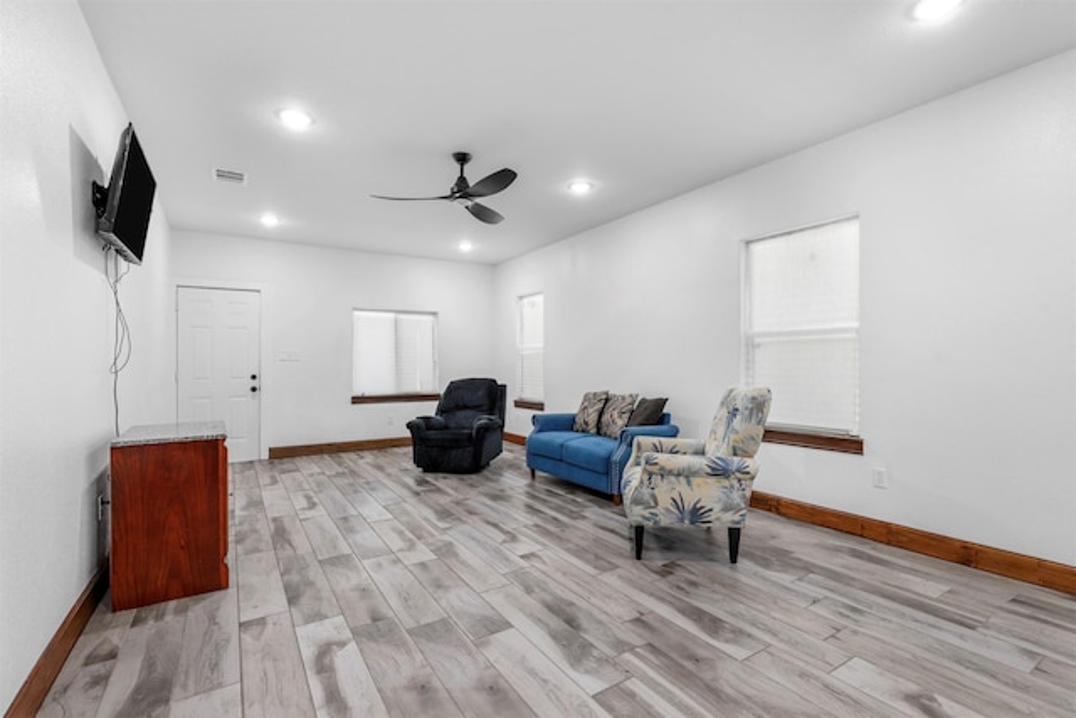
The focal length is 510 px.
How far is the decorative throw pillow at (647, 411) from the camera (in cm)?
448.8
